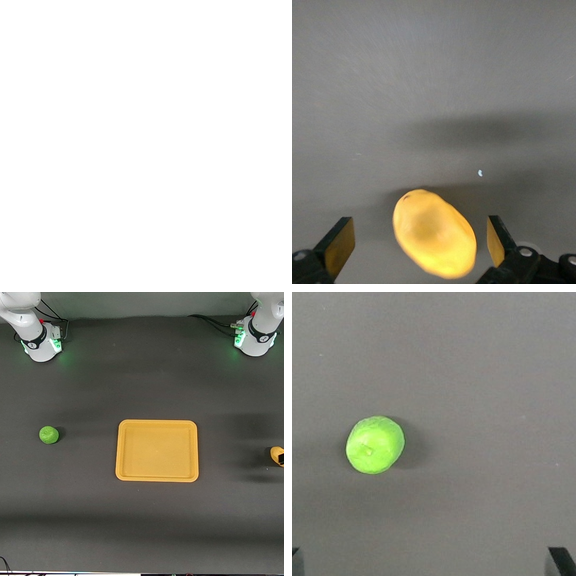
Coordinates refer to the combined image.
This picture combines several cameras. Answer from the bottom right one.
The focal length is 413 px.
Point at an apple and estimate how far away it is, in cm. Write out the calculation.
Position in the image: (375, 445)
Edge pixels: (357, 471), (391, 419)
Size in the image = sqrt((391 - 357)^2 + (471 - 419)^2) = 62 px
Physical size ≈ 8.3 cm
Distance from the camera = focal length * physical size / size in the image = 413 * 8.3 / 62 = 55.3 cm
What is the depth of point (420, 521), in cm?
62.0
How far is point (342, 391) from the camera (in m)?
0.576
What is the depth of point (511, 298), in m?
0.542
